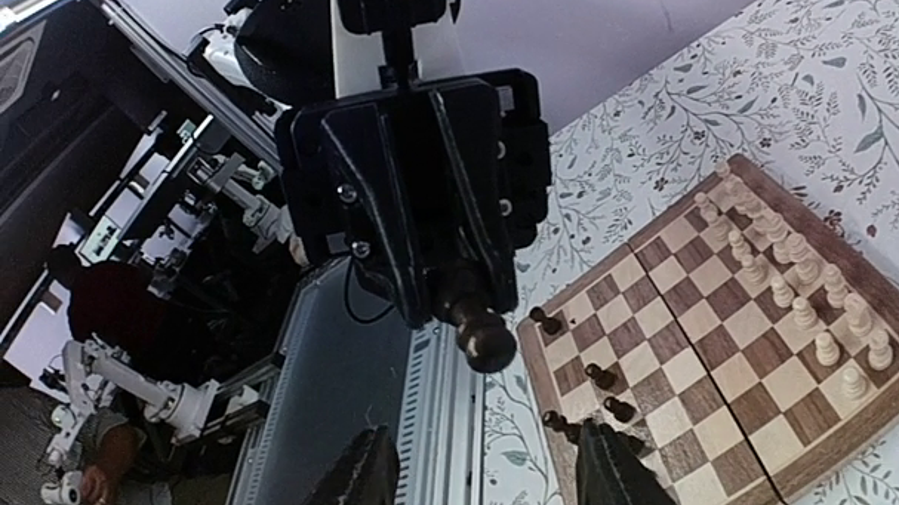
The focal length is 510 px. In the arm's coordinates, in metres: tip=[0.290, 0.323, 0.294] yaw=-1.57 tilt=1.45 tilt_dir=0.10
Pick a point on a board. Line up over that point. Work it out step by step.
Board: at (745, 422)
Where the gripper would land: below the image
Offset right in the image ≈ 0.018 m
Offset up in the image ≈ 0.096 m
Image right, in the arm's axes = (cos(yaw), sin(yaw)) = (cos(-1.57), sin(-1.57)) = (0.001, -1.000)
Image up, in the arm's axes = (-sin(yaw), cos(yaw)) = (1.000, 0.001)
Move = offset right * image right + offset up * image up = 0.018 * (0.001, -1.000) + 0.096 * (1.000, 0.001) = (0.096, -0.018) m
Target = tip + move = (0.290, 0.323) + (0.096, -0.018) = (0.386, 0.305) m
Length of the move = sqrt(0.096^2 + (-0.018)^2) = 0.098 m
Lined up to begin with (within 0.02 m)? 0.098 >= 0.02, so no
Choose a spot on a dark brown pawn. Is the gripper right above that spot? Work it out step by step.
Dark brown pawn: at (603, 379)
Where the gripper would land: below the image
Offset right in the image ≈ -0.075 m
Offset up in the image ≈ 0.180 m
Image right, in the arm's axes = (cos(yaw), sin(yaw)) = (cos(-1.57), sin(-1.57)) = (0.001, -1.000)
Image up, in the arm's axes = (-sin(yaw), cos(yaw)) = (1.000, 0.001)
Move = offset right * image right + offset up * image up = -0.075 * (0.001, -1.000) + 0.180 * (1.000, 0.001) = (0.180, 0.075) m
Target = tip + move = (0.290, 0.323) + (0.180, 0.075) = (0.470, 0.398) m
Length of the move = sqrt(0.180^2 + 0.075^2) = 0.195 m
Lined up (within 0.02 m)? 0.195 >= 0.02, so no
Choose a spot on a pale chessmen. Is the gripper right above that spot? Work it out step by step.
Pale chessmen: at (880, 345)
Where the gripper would land: below the image
Offset right in the image ≈ 0.122 m
Offset up in the image ≈ 0.093 m
Image right, in the arm's axes = (cos(yaw), sin(yaw)) = (cos(-1.57), sin(-1.57)) = (0.001, -1.000)
Image up, in the arm's axes = (-sin(yaw), cos(yaw)) = (1.000, 0.001)
Move = offset right * image right + offset up * image up = 0.122 * (0.001, -1.000) + 0.093 * (1.000, 0.001) = (0.093, -0.122) m
Target = tip + move = (0.290, 0.323) + (0.093, -0.122) = (0.383, 0.201) m
Length of the move = sqrt(0.093^2 + (-0.122)^2) = 0.153 m
Lined up (within 0.02 m)? 0.153 >= 0.02, so no
